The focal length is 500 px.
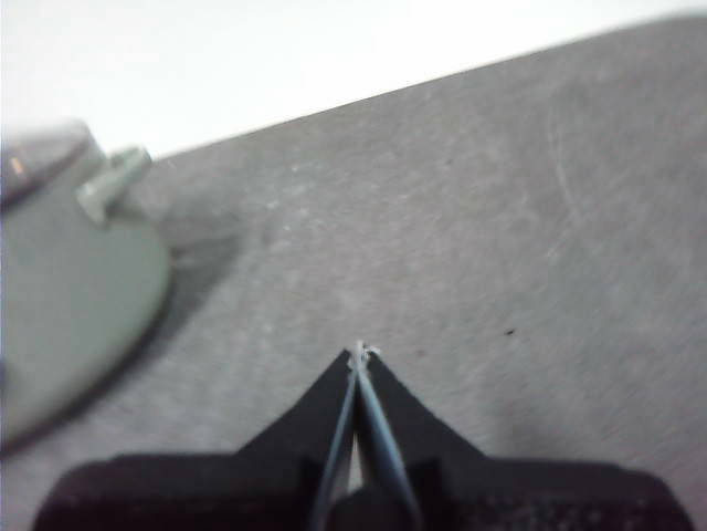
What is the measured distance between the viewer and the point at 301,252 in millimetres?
426

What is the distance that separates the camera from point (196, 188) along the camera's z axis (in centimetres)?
62.9

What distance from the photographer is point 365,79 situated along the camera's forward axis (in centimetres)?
71.0

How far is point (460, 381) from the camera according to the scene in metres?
0.269

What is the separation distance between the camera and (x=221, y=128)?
2.461 ft

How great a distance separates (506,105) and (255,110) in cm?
36.5

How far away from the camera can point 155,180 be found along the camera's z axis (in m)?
0.703

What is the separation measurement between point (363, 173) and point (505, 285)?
9.76 inches

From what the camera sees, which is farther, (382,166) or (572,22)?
(572,22)

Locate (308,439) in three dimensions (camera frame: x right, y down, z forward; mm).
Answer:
(-9, 29, 83)

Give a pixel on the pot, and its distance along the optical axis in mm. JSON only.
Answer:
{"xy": [67, 287], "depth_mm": 310}

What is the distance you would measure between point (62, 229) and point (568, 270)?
0.314 m

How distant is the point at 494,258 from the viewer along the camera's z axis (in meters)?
0.345

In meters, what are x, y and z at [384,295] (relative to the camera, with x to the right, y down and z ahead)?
(0.016, 0.022, 0.347)

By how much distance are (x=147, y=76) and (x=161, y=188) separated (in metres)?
0.170

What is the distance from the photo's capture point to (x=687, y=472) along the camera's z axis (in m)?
0.199

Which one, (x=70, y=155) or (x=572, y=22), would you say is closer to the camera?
(x=70, y=155)

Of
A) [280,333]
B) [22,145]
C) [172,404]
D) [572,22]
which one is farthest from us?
[572,22]
